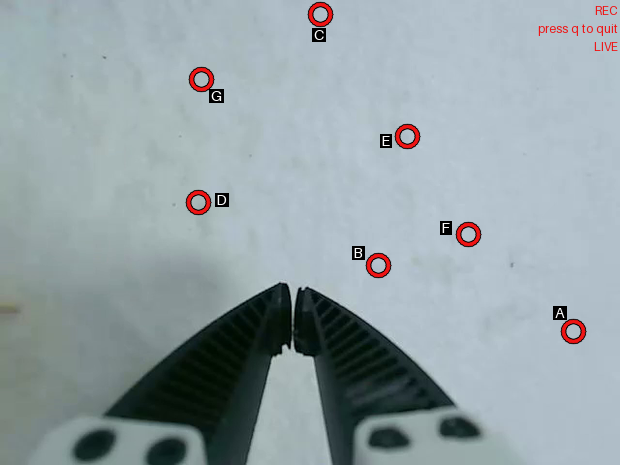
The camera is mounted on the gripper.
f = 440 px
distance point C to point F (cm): 13.0
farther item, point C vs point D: point C
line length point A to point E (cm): 14.4
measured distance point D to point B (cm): 8.5
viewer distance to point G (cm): 17.6
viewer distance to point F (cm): 22.4
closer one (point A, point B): point B
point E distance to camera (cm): 21.5
